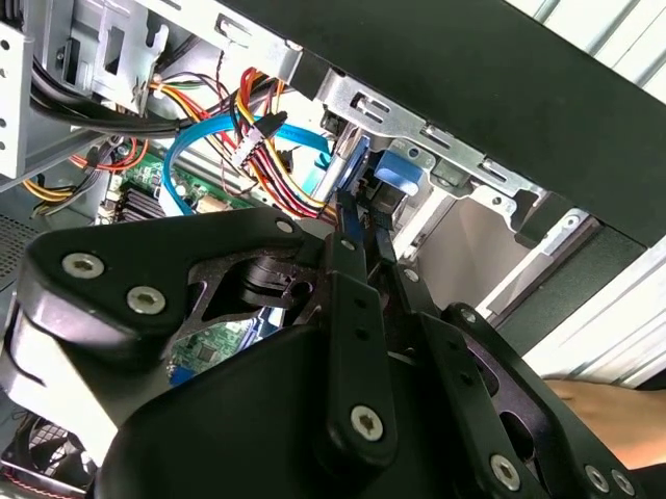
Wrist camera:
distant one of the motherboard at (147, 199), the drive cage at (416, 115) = The motherboard
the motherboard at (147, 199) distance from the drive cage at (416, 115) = 27.1 centimeters
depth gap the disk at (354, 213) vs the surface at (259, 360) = 7.0 centimeters
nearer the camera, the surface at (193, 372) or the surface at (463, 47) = The surface at (463, 47)
